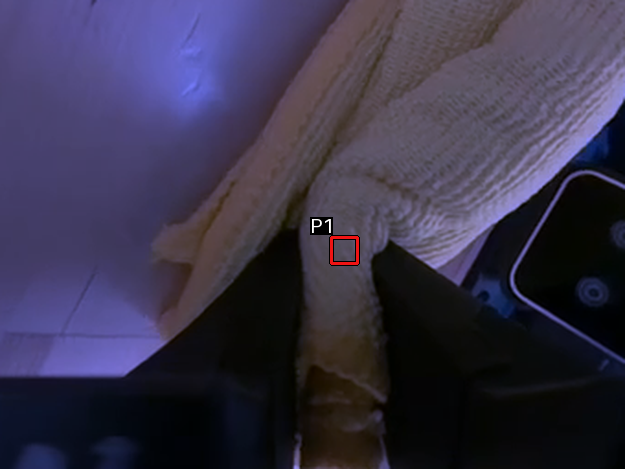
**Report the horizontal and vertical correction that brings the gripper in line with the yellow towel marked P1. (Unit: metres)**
right 0.002 metres, then up 0.009 metres

